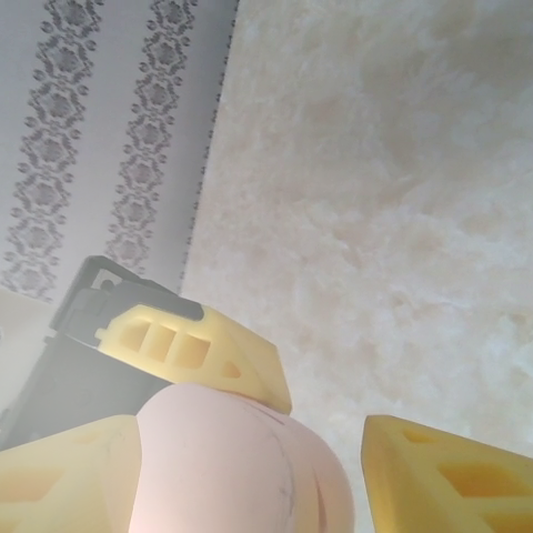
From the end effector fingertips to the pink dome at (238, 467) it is 10 millimetres.
